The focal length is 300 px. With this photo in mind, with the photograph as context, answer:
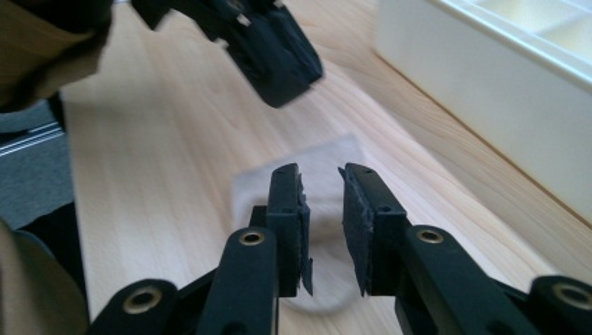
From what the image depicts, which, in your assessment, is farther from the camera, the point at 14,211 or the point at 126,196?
the point at 14,211

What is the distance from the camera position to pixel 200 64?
298mm

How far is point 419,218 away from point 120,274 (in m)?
0.186

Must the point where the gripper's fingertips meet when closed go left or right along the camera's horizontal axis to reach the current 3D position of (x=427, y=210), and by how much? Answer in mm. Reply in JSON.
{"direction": "right", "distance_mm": 77}

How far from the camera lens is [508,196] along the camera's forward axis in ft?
0.655

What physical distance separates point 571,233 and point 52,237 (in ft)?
1.295

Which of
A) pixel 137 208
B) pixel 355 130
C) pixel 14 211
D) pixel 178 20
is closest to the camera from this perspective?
pixel 137 208

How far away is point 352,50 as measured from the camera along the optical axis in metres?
0.301

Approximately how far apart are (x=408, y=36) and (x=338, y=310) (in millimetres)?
212

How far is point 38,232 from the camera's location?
275 millimetres

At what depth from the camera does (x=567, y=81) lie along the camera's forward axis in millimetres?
157

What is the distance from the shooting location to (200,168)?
223 mm

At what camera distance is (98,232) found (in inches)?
7.70

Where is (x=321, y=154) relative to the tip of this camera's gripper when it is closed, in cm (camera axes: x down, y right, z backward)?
(-1.6, 1.1, -11.4)

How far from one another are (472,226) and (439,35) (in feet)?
0.442

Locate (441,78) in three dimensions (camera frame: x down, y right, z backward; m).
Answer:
(-0.068, 0.113, -0.234)

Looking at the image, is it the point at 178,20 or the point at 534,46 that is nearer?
the point at 534,46

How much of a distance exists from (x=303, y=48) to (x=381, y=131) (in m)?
0.116

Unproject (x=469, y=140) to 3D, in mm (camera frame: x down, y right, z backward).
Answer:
(-20, 132, -229)

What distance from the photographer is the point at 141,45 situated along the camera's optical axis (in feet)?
1.061

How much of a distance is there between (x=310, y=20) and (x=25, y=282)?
339mm

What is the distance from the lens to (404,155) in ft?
0.729

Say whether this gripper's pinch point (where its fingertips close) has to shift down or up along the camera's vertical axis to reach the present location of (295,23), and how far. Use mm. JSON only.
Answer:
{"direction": "up", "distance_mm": 76}

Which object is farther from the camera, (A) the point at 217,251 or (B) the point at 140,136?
(B) the point at 140,136

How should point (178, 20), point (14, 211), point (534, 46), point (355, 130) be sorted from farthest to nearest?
1. point (14, 211)
2. point (178, 20)
3. point (355, 130)
4. point (534, 46)

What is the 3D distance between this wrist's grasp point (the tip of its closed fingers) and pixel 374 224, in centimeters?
4.9

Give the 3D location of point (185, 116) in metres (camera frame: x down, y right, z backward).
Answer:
(-0.043, -0.093, -0.255)
